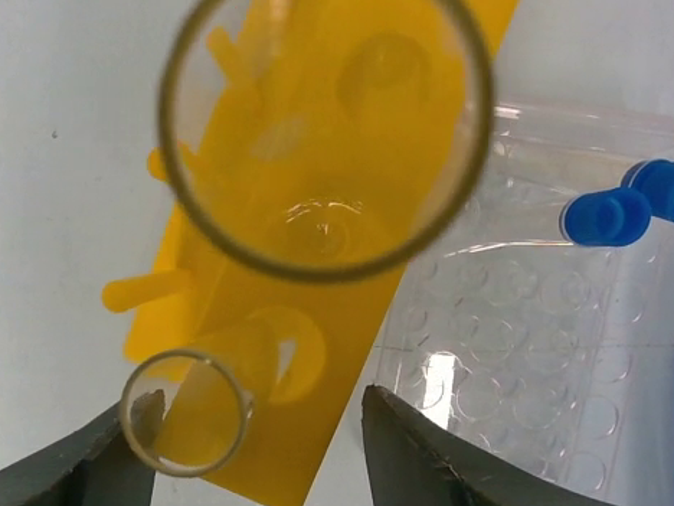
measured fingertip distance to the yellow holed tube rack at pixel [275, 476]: 2.4 cm
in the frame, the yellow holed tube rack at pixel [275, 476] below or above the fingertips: below
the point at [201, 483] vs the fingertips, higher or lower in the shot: lower
